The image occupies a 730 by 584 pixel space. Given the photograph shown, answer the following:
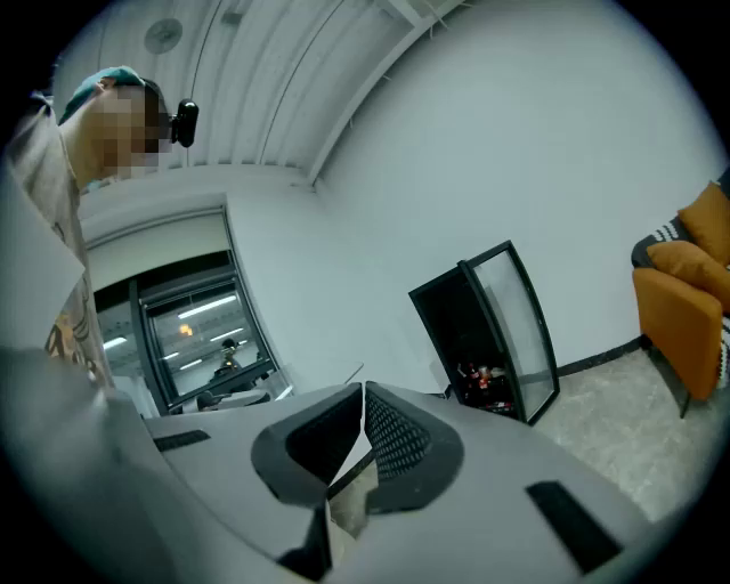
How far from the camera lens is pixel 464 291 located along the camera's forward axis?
102.1 centimetres

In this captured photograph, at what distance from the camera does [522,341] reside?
91.6 centimetres

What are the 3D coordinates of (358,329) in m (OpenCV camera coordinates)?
(-0.061, 0.306, 1.461)

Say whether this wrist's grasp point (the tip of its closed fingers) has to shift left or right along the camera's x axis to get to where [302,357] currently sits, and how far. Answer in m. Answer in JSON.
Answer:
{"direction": "left", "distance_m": 0.418}

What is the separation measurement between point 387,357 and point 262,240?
4.808 feet

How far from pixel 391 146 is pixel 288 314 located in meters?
1.59

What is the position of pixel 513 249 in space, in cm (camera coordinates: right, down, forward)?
(82.2, -24.6, 77.1)

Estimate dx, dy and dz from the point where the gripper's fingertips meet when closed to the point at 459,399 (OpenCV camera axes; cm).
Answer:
(60.9, 63.5, 82.7)

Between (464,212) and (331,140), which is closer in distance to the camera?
(464,212)

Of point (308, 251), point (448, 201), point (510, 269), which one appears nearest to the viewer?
point (510, 269)

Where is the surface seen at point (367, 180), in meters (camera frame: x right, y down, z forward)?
(0.018, -1.040, 1.427)

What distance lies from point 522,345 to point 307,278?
167.2cm

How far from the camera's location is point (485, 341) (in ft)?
3.27

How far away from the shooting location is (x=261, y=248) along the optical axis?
1.19 metres

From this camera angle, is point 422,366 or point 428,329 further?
point 422,366

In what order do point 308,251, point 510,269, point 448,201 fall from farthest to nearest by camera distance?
point 308,251
point 448,201
point 510,269

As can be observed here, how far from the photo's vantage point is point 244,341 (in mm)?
1208

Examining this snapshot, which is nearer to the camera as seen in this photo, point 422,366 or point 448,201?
point 448,201

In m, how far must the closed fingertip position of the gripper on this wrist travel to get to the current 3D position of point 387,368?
1.52

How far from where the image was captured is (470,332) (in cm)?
105.1

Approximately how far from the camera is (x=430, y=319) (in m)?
1.00

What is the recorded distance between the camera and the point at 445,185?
106.2cm

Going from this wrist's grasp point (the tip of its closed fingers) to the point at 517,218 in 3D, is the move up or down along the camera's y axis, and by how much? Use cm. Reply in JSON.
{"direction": "up", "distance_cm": 52.1}

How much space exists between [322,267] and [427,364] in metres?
1.28

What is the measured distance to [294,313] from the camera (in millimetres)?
1173

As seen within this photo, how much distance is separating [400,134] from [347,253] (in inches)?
47.43

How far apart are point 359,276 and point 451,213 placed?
3.236 feet
